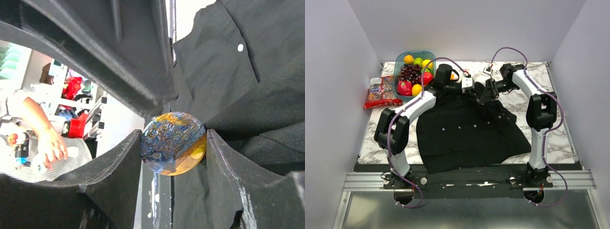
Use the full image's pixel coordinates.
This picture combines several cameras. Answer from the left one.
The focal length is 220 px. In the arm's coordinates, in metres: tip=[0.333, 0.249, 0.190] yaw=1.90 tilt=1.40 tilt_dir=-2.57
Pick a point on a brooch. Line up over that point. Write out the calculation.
Brooch: at (173, 143)
Spot straight below the gripper: (174, 135)
Error right in the image ≈ 0.007 m
Error up in the image ≈ -0.008 m
Image right, in the arm's axes = (cos(yaw), sin(yaw)) = (cos(1.90), sin(1.90)) = (-0.323, 0.946)
Image up, in the arm's axes = (-sin(yaw), cos(yaw)) = (-0.946, -0.323)
Move = error right × image right + error up × image up = 0.007 × (-0.323, 0.946) + (-0.008) × (-0.946, -0.323) = (0.005, 0.009) m
Goal = tip + move = (0.333, 0.249) + (0.005, 0.009) = (0.338, 0.258) m
Length of the move = √(0.005² + 0.009²) = 0.010 m
Lined up to begin with (within 0.02 m)? 0.010 < 0.02, so yes
